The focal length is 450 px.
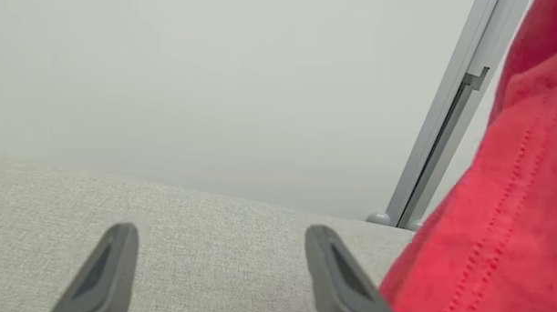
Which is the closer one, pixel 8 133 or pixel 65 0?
pixel 65 0

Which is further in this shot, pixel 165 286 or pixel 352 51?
pixel 352 51

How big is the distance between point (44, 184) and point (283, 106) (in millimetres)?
399

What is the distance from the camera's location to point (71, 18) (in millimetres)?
646

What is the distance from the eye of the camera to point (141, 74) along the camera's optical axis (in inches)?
26.71

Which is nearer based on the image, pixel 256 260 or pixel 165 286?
pixel 165 286

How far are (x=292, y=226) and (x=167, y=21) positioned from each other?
39.5 centimetres

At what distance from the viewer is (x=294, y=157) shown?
2.409 feet

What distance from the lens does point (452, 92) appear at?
2.313 feet

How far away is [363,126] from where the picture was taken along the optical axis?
71.6 cm

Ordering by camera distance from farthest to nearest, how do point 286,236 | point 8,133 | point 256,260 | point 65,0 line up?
1. point 8,133
2. point 65,0
3. point 286,236
4. point 256,260

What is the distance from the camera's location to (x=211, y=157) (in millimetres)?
732

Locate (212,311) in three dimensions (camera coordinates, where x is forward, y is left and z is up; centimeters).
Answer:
(27.0, 4.1, -9.8)

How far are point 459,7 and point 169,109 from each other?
17.21 inches

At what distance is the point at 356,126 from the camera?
2.348 ft

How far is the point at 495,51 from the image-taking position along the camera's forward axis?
26.63 inches

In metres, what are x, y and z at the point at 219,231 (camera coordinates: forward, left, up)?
(0.365, 0.049, -0.063)

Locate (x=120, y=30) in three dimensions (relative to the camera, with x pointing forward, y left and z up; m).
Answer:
(0.655, 0.230, 0.183)

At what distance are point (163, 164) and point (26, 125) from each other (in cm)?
23.2

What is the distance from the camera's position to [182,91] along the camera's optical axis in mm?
691

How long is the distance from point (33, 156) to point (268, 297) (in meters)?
0.604

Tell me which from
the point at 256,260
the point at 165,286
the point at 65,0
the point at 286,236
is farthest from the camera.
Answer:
the point at 65,0

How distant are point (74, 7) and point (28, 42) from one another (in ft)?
0.304
